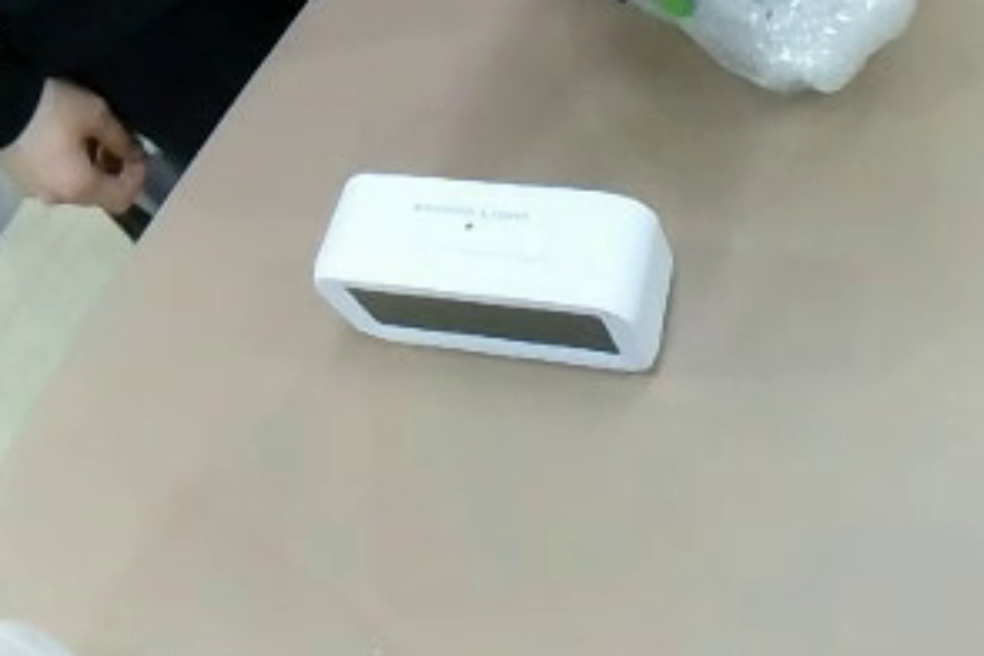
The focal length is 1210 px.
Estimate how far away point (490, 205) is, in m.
0.46
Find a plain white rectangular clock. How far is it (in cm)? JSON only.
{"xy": [497, 269], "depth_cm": 44.9}
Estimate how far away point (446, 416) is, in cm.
50.9
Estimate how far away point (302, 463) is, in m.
0.51
